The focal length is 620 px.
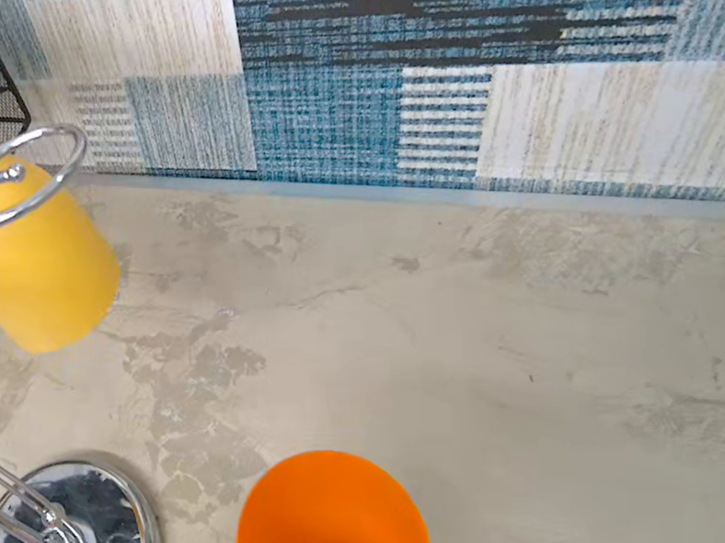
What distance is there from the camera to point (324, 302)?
56.2cm

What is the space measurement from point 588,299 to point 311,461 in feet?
1.066

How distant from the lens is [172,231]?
2.015ft

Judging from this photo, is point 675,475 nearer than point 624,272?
Yes

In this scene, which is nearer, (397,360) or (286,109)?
(397,360)

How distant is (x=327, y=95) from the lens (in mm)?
607

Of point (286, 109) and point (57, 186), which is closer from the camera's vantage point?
point (57, 186)

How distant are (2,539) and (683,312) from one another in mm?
529

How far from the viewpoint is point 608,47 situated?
0.561 metres

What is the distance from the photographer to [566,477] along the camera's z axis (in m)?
0.478

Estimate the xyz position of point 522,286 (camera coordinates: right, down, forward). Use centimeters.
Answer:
(11.7, 1.2, 57.3)

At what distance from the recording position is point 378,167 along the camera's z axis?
0.660m

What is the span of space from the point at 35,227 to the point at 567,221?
45.9 centimetres

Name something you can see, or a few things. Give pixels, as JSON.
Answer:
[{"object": "yellow wine glass", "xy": [21, 248]}]

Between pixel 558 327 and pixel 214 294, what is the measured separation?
0.273 metres

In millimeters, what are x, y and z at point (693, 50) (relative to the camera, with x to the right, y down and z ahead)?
(220, -147, 559)

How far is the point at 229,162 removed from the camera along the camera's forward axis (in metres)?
0.671

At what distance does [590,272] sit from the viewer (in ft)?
1.908
